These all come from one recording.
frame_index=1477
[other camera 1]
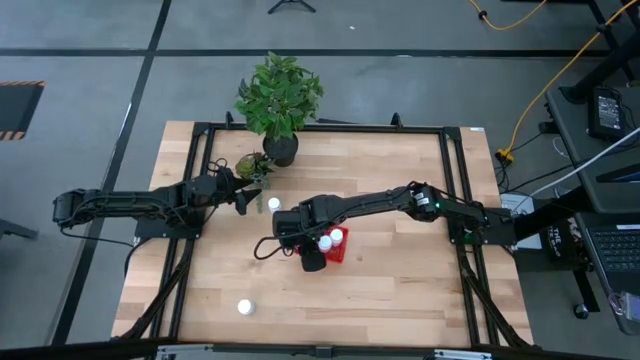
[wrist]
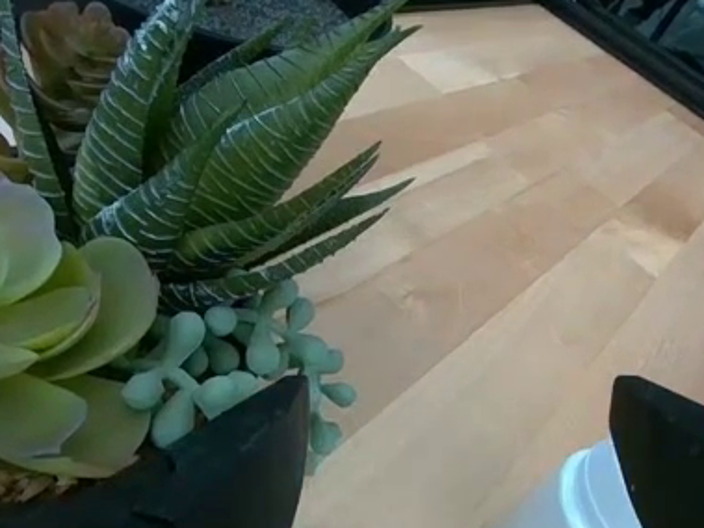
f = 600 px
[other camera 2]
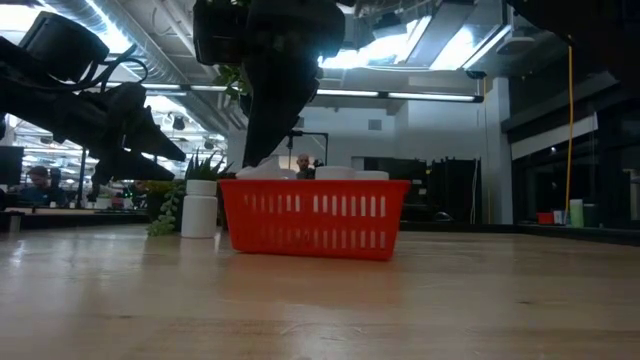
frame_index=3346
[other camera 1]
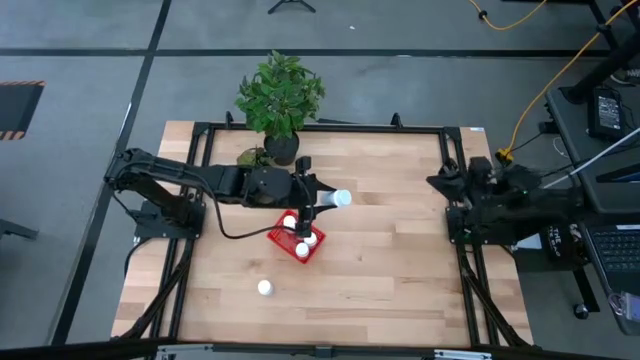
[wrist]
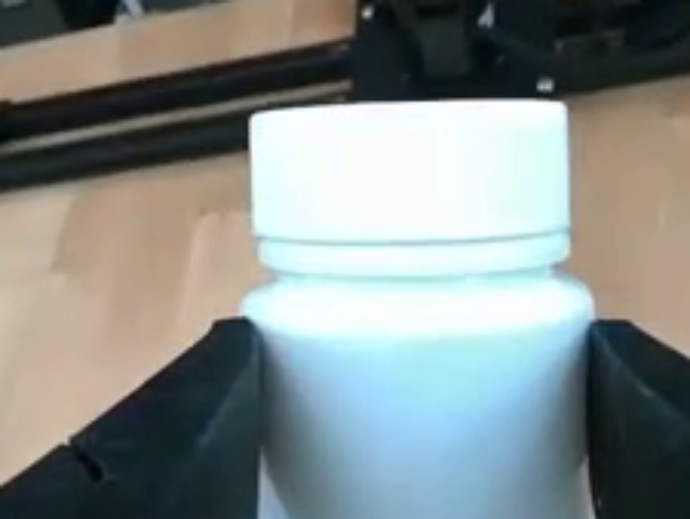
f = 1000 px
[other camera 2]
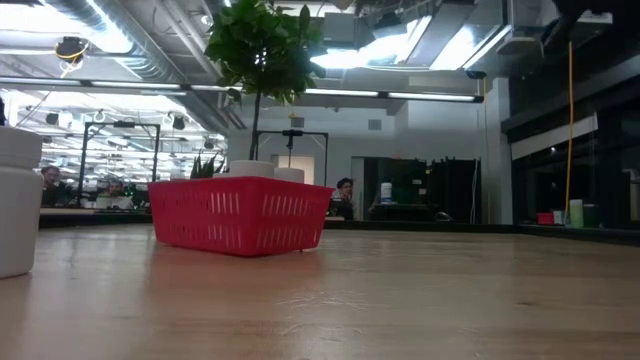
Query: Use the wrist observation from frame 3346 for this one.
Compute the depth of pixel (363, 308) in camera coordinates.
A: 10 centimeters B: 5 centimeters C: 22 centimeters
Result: A
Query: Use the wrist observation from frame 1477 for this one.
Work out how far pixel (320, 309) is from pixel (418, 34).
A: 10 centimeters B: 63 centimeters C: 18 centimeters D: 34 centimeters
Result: D
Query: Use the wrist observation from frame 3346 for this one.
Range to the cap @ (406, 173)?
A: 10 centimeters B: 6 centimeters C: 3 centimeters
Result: A
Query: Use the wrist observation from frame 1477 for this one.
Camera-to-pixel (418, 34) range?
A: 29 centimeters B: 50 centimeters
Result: B
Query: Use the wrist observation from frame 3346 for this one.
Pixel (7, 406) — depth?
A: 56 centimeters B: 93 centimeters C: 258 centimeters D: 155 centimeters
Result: A
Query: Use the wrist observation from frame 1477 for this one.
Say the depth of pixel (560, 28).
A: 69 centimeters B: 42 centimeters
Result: A
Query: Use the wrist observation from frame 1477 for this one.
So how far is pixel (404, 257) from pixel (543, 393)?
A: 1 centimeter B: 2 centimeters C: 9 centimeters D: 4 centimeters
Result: C
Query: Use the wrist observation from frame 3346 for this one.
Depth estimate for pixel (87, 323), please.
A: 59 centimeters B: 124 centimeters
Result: A
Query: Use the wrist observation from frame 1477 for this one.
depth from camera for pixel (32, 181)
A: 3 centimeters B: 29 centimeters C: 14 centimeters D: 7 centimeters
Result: C
